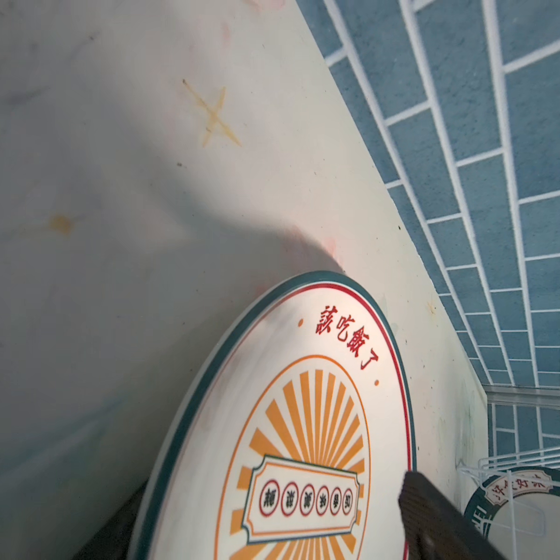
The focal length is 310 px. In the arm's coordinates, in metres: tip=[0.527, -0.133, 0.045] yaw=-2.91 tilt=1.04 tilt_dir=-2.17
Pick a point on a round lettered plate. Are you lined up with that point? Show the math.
Round lettered plate: pixel (287, 456)
Going straight down, the gripper lands at: (220, 470)
Error right in the image ≈ 0.040 m
Error up in the image ≈ -0.005 m (as if seen from straight overhead; perspective puts the point's pixel above the landing spot)
Image right, in the arm's axes = (cos(yaw), sin(yaw)) = (cos(-2.91), sin(-2.91)) = (-0.973, -0.230)
Image up, in the arm's axes = (-sin(yaw), cos(yaw)) = (0.230, -0.973)
Move = error right × image right + error up × image up = 0.040 × (-0.973, -0.230) + (-0.005) × (0.230, -0.973) = (-0.040, -0.004) m
New position = tip + move = (0.527, -0.133) + (-0.040, -0.004) = (0.487, -0.137) m
Length of the move = √((-0.040)² + (-0.004)²) = 0.040 m
Lined up (within 0.02 m)? 0.040 ≥ 0.02, so no
